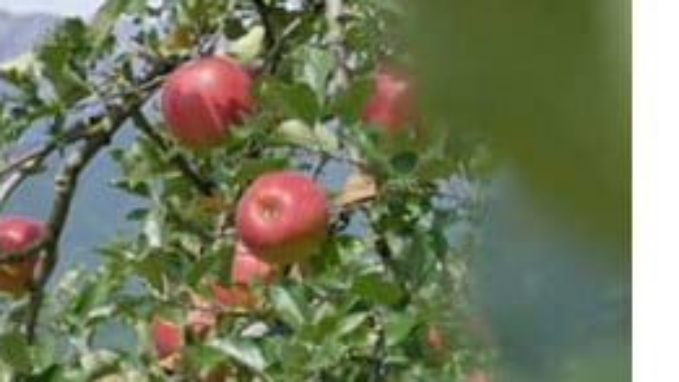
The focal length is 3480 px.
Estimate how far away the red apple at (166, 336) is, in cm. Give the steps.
Edges: (163, 318), (163, 360)
Physical size ≈ 4.6 cm
Size in the image = 360 - 318 = 42 px
Depth = focal length × physical size / size in the image = 3480 × 4.6 / 42 = 381.1 cm
